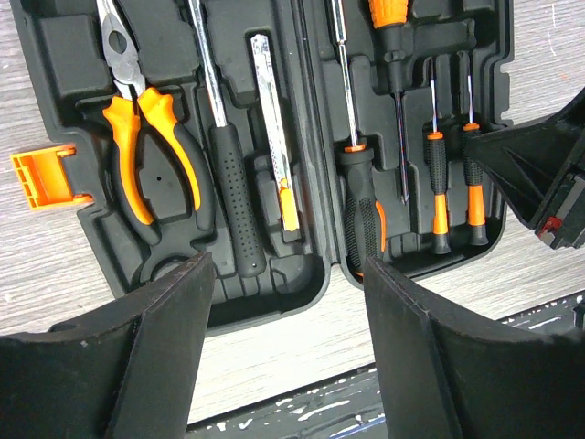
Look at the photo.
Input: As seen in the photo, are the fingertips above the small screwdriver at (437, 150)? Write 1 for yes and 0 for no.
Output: 0.
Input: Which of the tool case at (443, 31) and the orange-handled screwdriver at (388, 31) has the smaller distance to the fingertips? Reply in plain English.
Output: Looks like the orange-handled screwdriver.
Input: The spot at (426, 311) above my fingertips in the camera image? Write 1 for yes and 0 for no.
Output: 0.
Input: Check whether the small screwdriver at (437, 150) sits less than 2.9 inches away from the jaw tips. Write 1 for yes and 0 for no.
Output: 0
